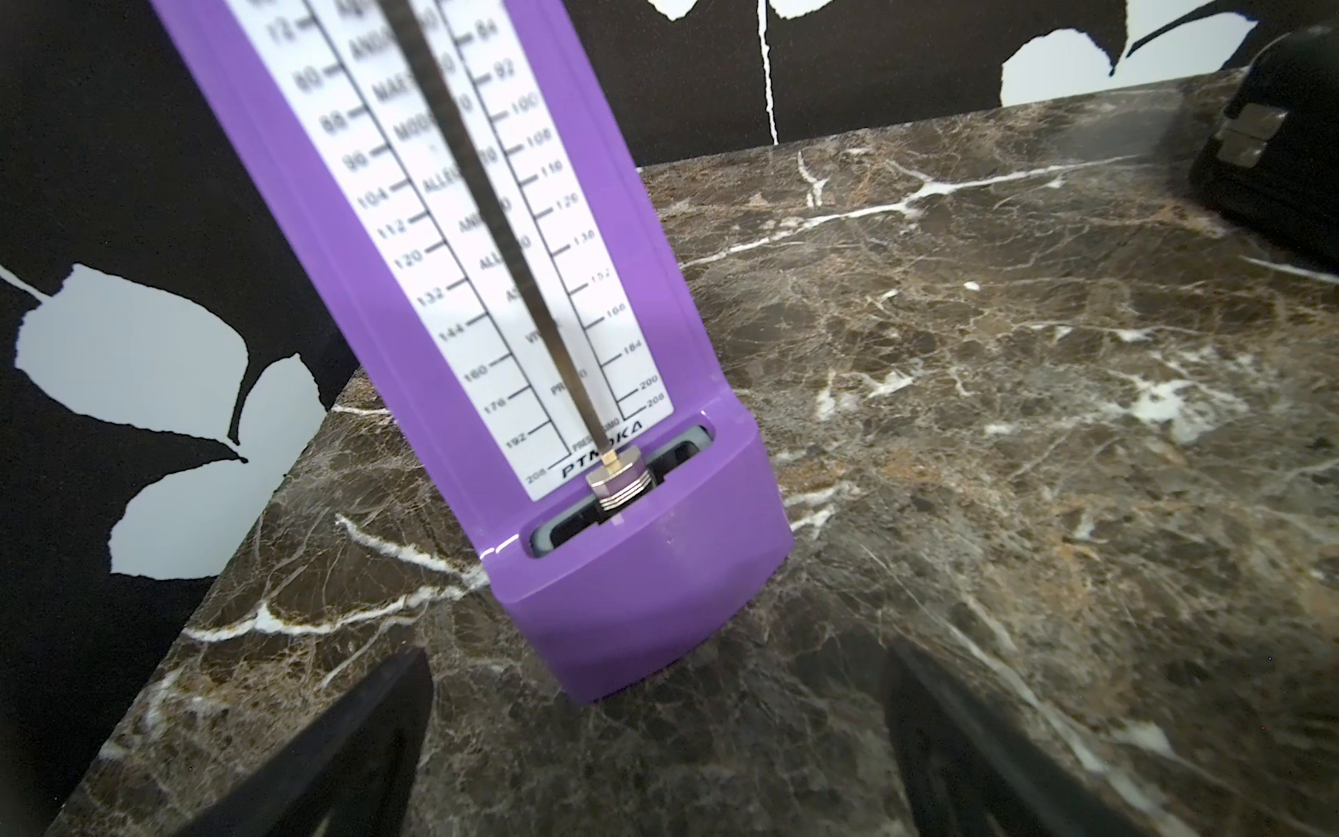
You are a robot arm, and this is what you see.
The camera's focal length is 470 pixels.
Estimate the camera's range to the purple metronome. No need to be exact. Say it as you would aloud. Eight centimetres
